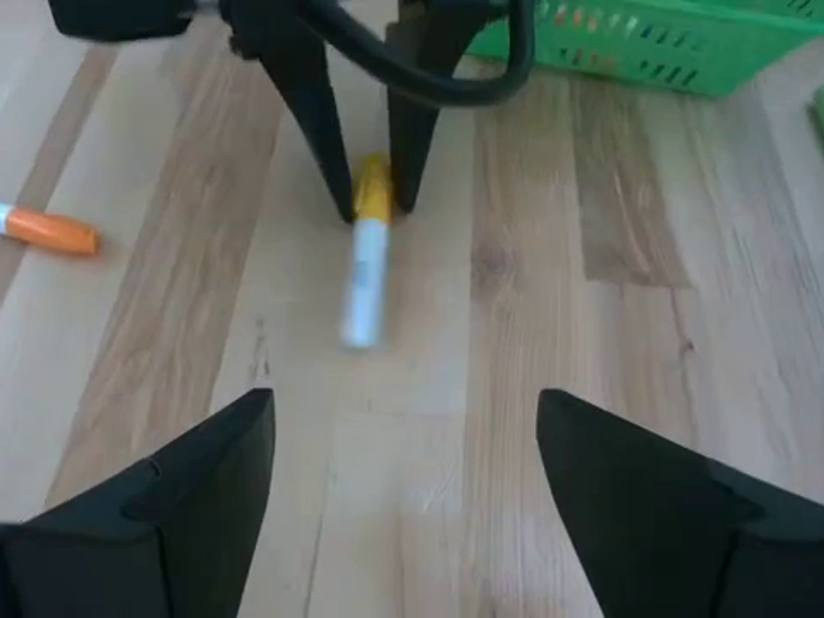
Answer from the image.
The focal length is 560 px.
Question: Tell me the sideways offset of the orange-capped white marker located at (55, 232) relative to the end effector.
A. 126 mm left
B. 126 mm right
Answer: A.

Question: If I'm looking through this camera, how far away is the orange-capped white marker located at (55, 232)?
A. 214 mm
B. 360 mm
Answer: A.

